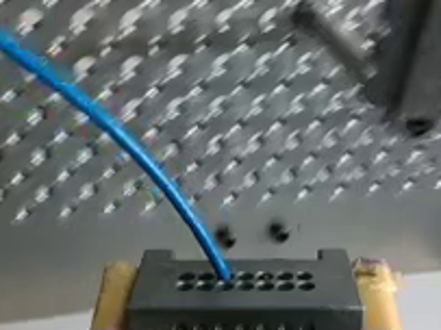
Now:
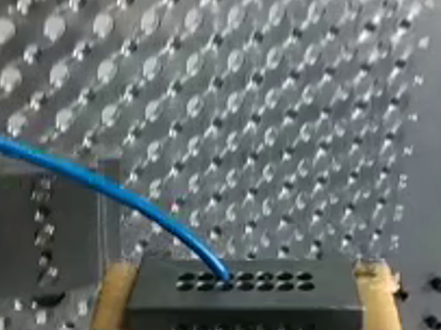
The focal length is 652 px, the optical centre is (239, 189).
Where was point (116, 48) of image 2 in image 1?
out of view
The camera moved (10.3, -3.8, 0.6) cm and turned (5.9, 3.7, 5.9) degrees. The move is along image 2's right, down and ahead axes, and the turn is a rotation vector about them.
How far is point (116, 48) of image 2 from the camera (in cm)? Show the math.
Same point in image 1: out of view, so can't triangulate
Depth by eye ≈ 28.8 cm
